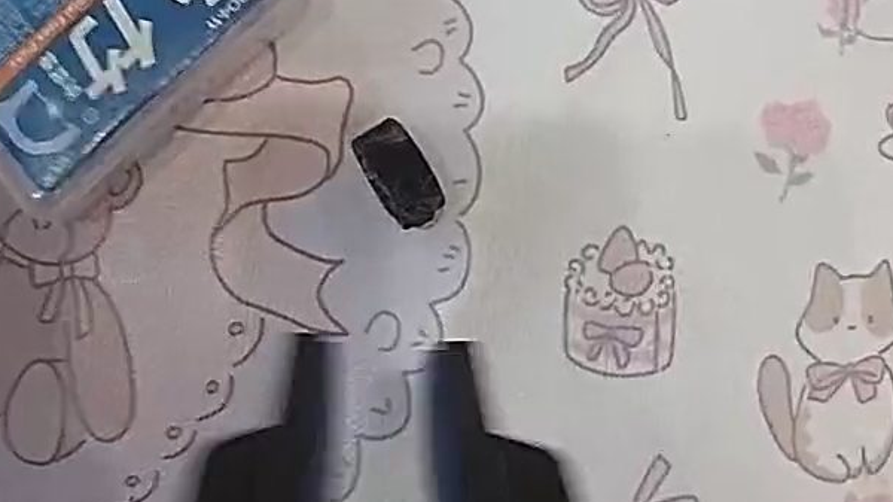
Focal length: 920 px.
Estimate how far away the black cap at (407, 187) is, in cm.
22.8
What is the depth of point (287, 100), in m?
0.231
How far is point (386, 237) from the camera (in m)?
0.227
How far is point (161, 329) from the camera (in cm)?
22.1
